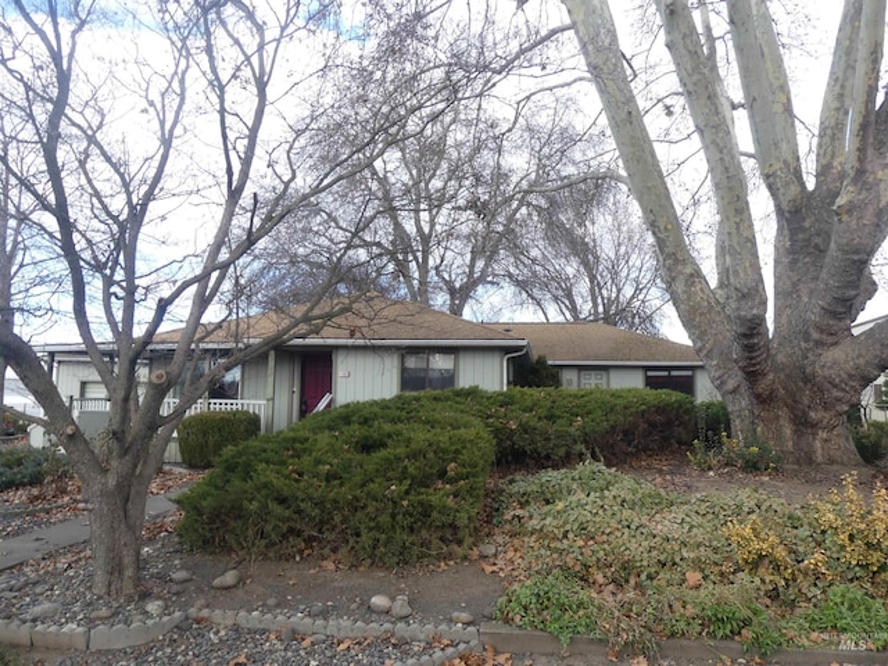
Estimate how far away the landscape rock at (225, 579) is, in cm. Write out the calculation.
Endpoints: (212, 587), (240, 573)
Actual size ≈ 24.4 cm
Apparent size = √((240 - 212)² + (587 - 573)²) = 31 px
Focal length ≈ 620 px
Distance = focal length · actual size / apparent size = 620 · 24.4 / 31 = 488.0 cm
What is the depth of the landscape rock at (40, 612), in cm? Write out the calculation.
Endpoints: (25, 615), (60, 607)
Actual size ≈ 24.8 cm
Apparent size = √((60 - 25)² + (615 - 607)²) = 36 px
Distance = focal length · actual size / apparent size = 620 · 24.8 / 36 = 427.1 cm
